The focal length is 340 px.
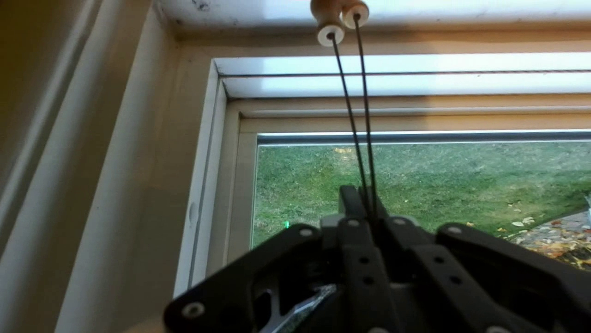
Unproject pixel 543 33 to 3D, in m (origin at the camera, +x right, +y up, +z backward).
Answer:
(0.169, 0.093, -0.234)

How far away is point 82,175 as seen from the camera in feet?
0.489

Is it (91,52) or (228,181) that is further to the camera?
(228,181)

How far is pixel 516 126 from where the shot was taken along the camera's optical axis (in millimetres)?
289

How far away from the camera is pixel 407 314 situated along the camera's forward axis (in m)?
0.085

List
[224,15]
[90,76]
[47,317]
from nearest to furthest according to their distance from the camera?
[47,317] → [90,76] → [224,15]

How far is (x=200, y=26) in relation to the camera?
229 mm

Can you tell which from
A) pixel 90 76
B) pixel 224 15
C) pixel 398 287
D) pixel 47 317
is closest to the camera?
pixel 398 287

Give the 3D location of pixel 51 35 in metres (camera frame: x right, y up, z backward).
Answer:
(-0.110, 0.060, -0.152)

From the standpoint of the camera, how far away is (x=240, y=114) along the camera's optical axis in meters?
0.267

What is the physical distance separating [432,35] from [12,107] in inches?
9.37

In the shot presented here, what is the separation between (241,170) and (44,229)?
13.6cm

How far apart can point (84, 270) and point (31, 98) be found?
0.241 feet

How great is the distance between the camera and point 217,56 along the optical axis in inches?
9.09

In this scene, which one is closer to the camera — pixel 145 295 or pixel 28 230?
pixel 28 230

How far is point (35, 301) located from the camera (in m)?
0.126

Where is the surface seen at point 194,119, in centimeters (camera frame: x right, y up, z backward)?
(-6.4, 3.0, -20.9)

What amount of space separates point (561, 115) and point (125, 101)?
33.7 cm

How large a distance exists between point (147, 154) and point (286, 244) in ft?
0.389

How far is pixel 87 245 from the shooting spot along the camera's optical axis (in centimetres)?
14.2

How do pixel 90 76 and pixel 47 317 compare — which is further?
pixel 90 76

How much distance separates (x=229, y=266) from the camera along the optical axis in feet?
0.335

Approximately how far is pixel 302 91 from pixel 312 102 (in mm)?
13
